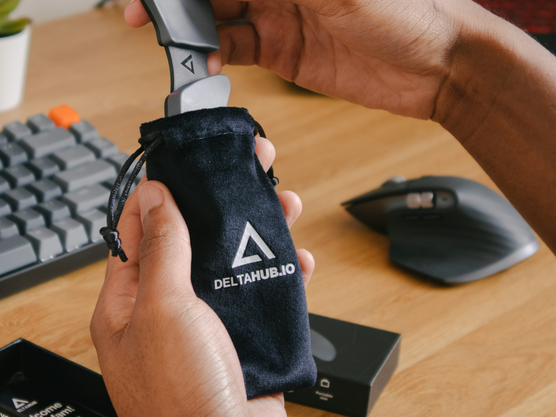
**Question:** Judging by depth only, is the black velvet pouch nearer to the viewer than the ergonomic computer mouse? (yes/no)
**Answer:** yes

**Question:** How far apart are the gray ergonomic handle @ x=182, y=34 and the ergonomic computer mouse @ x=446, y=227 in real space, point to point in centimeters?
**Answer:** 21.2 centimetres

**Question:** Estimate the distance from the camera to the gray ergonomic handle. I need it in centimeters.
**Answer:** That's 55.0 centimetres.

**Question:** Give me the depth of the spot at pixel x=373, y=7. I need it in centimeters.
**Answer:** That's 58.7 centimetres.

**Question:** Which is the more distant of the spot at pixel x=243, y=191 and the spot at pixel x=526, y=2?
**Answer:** It would be the spot at pixel x=526, y=2.

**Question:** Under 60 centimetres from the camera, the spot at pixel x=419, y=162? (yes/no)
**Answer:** no

